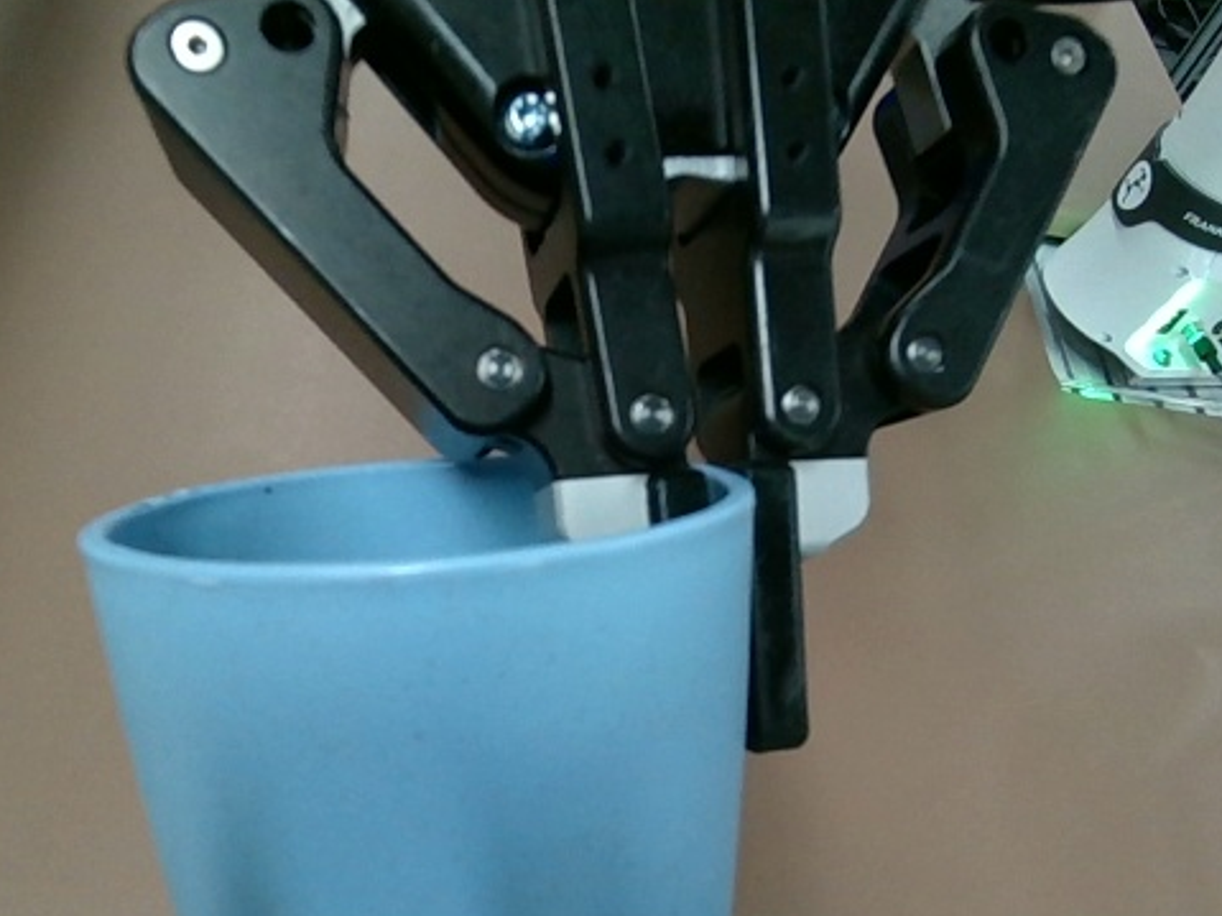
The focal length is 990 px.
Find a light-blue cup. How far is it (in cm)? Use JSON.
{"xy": [434, 731], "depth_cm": 9.2}
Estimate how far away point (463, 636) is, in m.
0.09
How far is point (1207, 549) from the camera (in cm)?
75.0
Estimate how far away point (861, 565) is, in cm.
68.0
